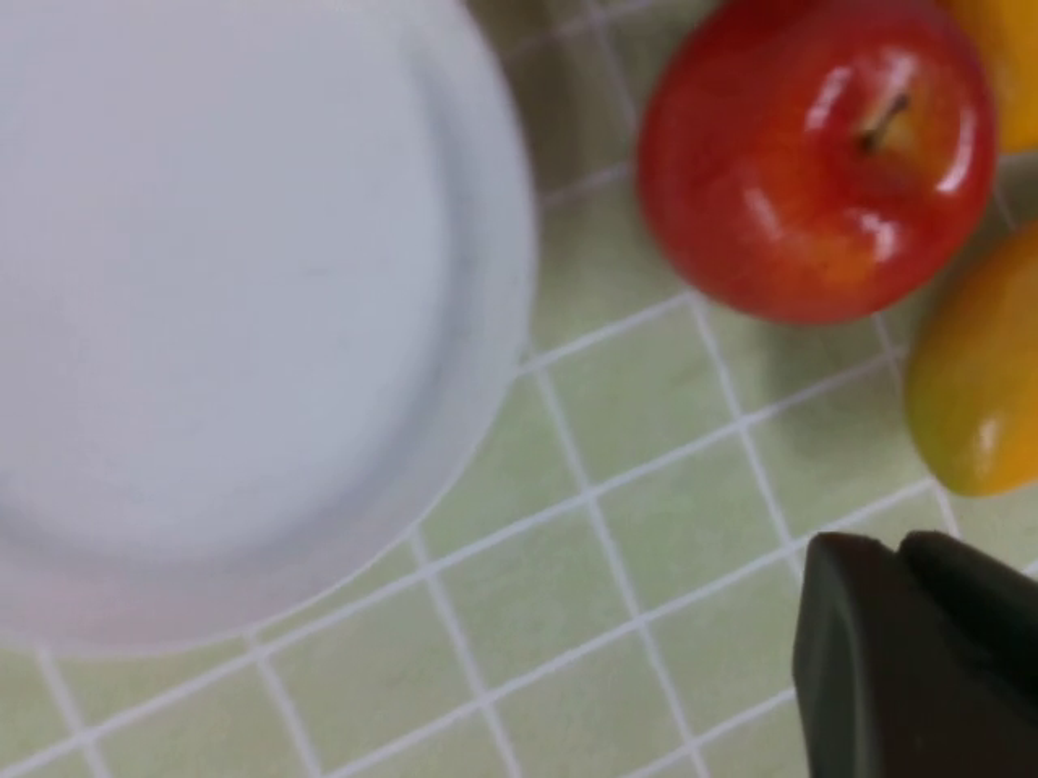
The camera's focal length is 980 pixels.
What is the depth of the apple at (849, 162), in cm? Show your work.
True span ≈ 7.6 cm
Endpoints: (639, 162), (996, 162)
Span in pixels = 996 − 639 = 357 px
Depth = focal length × true span / span in pixels = 980 × 7.6 / 357 = 20.9 cm
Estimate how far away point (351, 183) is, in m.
0.250
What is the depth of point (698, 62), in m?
0.214
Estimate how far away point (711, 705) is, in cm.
27.6
